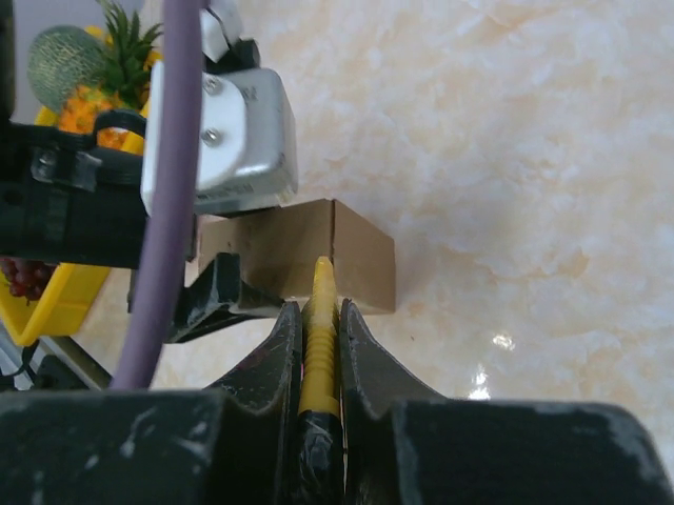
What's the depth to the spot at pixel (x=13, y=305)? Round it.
0.52 m.

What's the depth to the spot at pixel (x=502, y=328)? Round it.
0.28 m.

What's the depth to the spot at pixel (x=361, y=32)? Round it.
0.41 m.

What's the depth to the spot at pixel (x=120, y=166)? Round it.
0.18 m.

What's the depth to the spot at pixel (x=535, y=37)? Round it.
0.32 m.

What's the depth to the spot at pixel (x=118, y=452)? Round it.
0.03 m.

